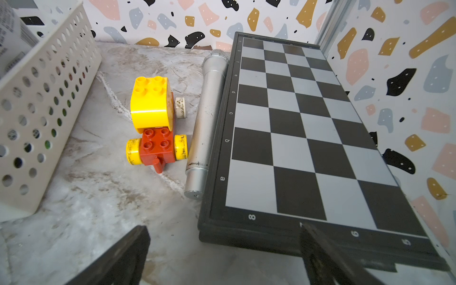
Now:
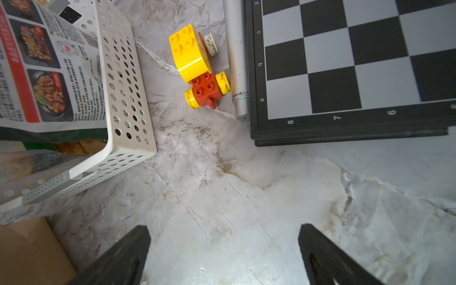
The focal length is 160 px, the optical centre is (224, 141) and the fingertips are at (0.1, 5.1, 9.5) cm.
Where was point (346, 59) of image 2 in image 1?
[308, 164]
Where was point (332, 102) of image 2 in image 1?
[297, 205]
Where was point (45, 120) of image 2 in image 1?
out of view
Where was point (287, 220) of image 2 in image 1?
out of view
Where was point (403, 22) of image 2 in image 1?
[346, 151]
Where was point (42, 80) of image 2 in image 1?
out of view
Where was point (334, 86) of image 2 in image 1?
[298, 187]
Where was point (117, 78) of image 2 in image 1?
[38, 89]
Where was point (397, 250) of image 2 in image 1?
out of view
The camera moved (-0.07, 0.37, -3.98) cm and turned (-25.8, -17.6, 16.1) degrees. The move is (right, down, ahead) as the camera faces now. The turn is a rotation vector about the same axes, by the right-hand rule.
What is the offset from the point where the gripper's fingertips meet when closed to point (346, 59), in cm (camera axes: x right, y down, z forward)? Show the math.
In image 1: (308, 164)
Lens distortion: small
Without the rotation = (308, 164) rotated by (25.8, 17.6, -16.1) degrees = (390, 43)
Shift in x = 390 - 346 = 44 px
Pixels from centre = 390 - 224 = 166 px
Depth = (focal length * move right - pixels from centre * move ahead) / shift = (160 * (-0.07) - 166 * (-3.98)) / 44 = (-11.2 - (-660.68)) / 44 = 649.48 / 44 = 14.8 cm
Right of the camera ≈ 11.4 cm
Down from the camera ≈ -7.2 cm
From the fingertips = (right, down, depth) - fingertips = (11.4, -7.2, 14.8) - (0.1, 5.1, 9.5) = (11.3, -12.3, 5.3) cm
Between the fingers? no
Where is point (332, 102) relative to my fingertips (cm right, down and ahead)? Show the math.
In image 1: (297, 205)
Lens distortion: small
Without the rotation = (297, 205) rotated by (25.8, 17.6, -16.1) degrees = (370, 102)
Shift in x = 370 - 332 = 38 px
Pixels from centre = 370 - 224 = 146 px
Depth = (focal length * move right - pixels from centre * move ahead) / shift = (160 * (-0.07) - 146 * (-3.98)) / 38 = (-11.2 - (-581.08)) / 38 = 569.88 / 38 = 15.0 cm
Right of the camera ≈ 10.2 cm
Down from the camera ≈ -3.4 cm
From the fingertips = (right, down, depth) - fingertips = (10.2, -3.4, 15.0) - (0.1, 5.1, 9.5) = (10.1, -8.5, 5.5) cm
Between the fingers? no
